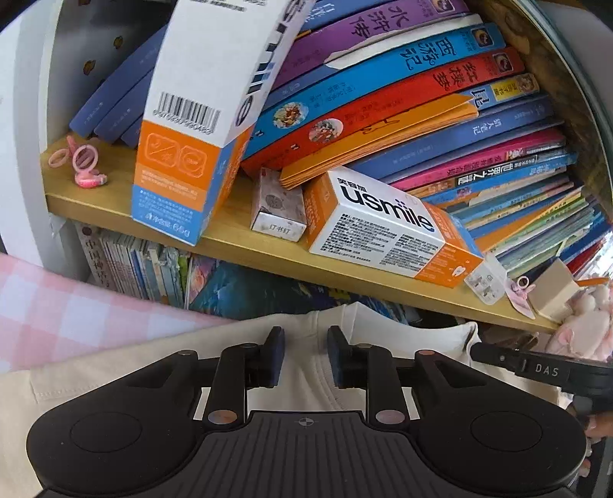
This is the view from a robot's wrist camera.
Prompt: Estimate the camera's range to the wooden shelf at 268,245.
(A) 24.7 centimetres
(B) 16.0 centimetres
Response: B

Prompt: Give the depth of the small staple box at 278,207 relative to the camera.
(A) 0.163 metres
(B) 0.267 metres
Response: A

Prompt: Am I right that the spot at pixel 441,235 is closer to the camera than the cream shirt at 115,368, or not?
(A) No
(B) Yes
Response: A

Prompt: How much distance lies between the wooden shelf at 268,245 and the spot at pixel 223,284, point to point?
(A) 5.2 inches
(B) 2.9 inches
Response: B

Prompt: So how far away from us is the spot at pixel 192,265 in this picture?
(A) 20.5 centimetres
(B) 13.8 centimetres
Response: A

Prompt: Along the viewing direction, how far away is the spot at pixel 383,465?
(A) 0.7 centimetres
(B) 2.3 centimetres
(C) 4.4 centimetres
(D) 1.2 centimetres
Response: C

